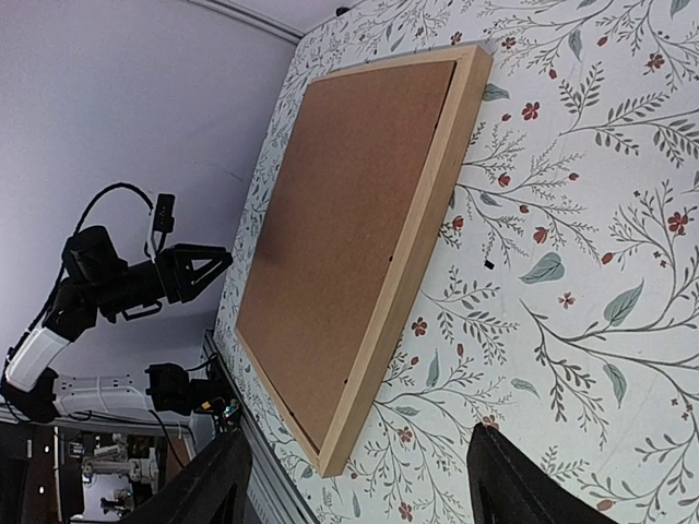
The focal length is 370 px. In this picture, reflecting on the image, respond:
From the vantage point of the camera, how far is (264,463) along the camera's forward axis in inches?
19.67

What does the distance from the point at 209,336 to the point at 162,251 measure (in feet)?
1.412

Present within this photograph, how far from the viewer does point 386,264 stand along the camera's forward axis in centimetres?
32.6

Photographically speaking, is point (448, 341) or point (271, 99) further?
point (271, 99)

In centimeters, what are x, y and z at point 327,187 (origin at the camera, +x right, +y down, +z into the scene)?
(-2.9, -8.6, 43.2)

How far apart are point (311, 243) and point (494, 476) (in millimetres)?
381

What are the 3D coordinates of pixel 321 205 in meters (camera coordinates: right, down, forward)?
(-0.035, -0.064, 0.437)

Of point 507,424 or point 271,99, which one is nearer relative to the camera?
point 507,424

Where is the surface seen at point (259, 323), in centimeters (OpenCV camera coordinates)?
(-13.3, 9.2, 52.4)

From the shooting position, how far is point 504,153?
0.882ft

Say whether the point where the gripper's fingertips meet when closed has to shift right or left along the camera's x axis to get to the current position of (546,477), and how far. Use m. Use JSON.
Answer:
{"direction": "right", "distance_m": 0.040}

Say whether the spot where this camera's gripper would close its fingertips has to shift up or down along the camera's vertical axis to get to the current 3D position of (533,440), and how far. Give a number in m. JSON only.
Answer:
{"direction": "down", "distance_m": 0.067}

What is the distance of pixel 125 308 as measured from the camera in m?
0.448

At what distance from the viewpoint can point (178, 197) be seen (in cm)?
73.9

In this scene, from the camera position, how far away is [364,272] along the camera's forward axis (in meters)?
0.350

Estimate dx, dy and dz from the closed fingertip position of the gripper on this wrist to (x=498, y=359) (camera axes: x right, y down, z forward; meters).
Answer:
(0.102, 0.018, 0.150)

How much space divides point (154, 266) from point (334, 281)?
0.850ft

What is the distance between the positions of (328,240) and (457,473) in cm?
26.9

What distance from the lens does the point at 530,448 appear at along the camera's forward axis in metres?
0.206

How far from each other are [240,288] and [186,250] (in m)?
0.258

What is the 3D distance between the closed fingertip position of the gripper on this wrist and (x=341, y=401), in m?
0.263

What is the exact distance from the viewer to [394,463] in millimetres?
299

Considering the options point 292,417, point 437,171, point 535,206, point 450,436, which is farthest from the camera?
point 292,417

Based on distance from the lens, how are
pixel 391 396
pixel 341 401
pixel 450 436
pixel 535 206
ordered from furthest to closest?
pixel 341 401 → pixel 391 396 → pixel 450 436 → pixel 535 206

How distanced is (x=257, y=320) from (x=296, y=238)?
14.9 centimetres

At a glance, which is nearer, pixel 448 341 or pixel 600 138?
pixel 600 138

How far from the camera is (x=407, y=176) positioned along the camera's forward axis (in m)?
0.321
